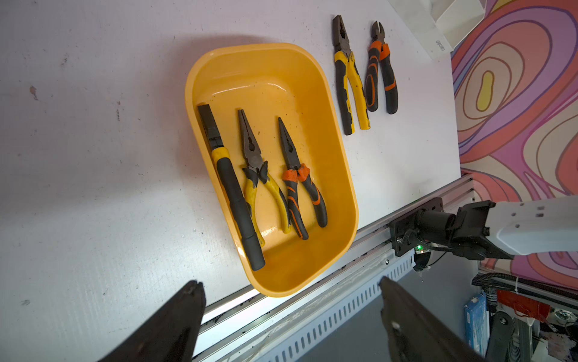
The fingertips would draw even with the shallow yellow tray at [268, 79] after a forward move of 23.3cm.
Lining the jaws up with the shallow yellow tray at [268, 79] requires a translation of 2.8cm to the left and 7.6cm up.
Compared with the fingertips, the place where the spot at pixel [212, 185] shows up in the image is higher.
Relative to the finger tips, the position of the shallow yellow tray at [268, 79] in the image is higher.
